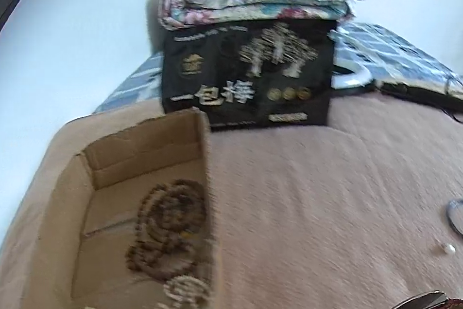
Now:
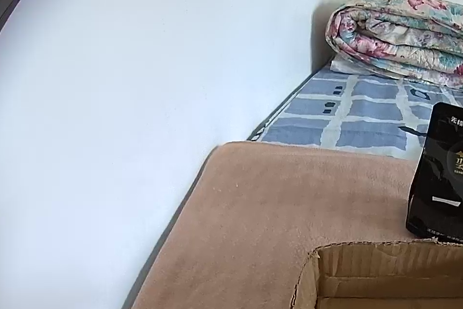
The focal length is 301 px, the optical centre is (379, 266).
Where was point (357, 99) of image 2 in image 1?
hidden
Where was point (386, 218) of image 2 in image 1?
hidden
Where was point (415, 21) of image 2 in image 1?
out of view
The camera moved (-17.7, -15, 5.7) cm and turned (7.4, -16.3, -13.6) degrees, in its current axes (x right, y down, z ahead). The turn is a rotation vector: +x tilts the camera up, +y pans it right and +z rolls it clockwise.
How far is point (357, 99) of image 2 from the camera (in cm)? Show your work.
Match in image 1: hidden, so can't triangulate
Depth by eye ≈ 67.5 cm
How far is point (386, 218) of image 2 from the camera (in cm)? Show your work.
Match in image 1: hidden, so can't triangulate
Depth by eye ≈ 35.5 cm
